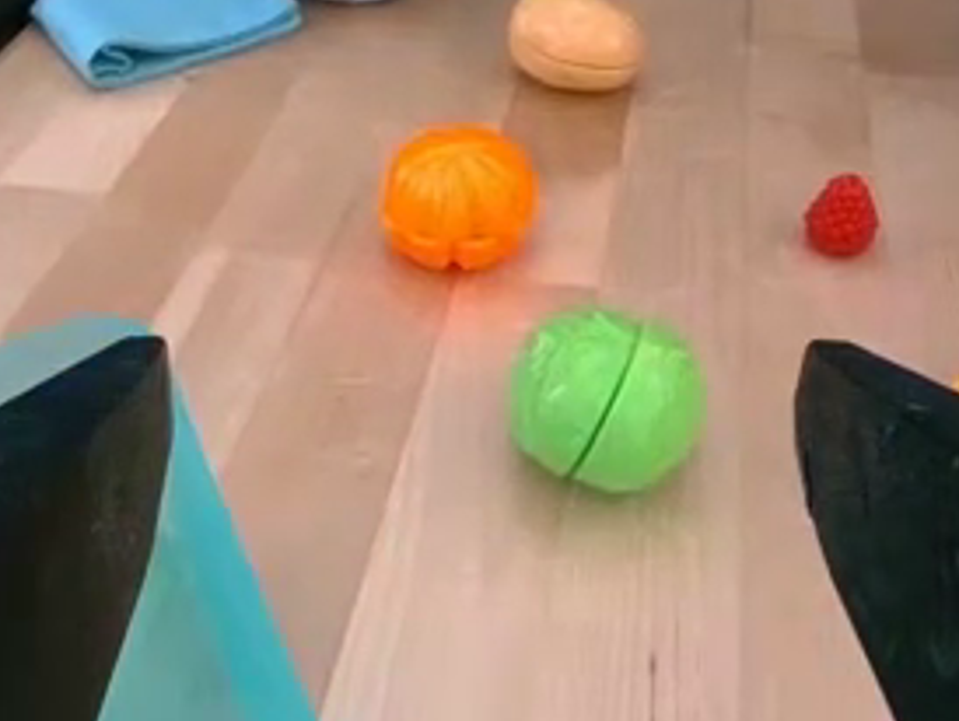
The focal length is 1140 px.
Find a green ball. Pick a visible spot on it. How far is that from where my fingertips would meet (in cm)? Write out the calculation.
Where the fingertips would meet: pixel (486, 395), depth: about 11.0 cm
Green ball: pixel (607, 383), depth: about 28.7 cm
Ahead = object depth - fingertip depth = 28.7 - 11.0 = 17.7 cm
Right of the fingertips: about 4.7 cm
Down from the fingertips: about 2.8 cm
Total distance = sqrt(ahead^2 + right^2 + down^2) = sqrt(17.7^2 + 4.7^2 + 2.8^2) = 18.5 cm
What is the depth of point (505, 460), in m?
0.317
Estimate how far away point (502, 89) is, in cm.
47.5
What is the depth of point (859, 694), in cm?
25.3
